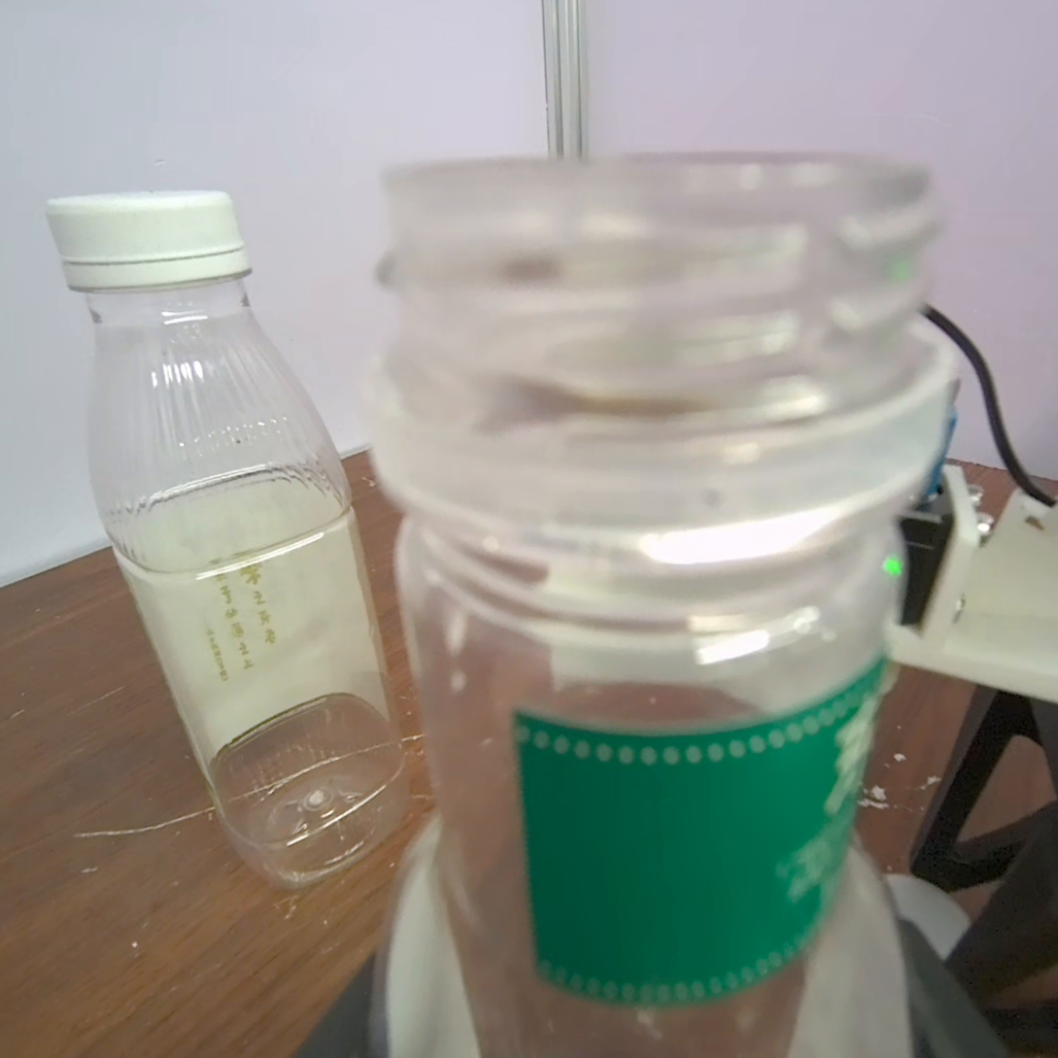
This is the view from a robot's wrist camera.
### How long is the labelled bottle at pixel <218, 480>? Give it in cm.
20.0

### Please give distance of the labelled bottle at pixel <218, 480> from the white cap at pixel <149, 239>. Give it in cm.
5.5

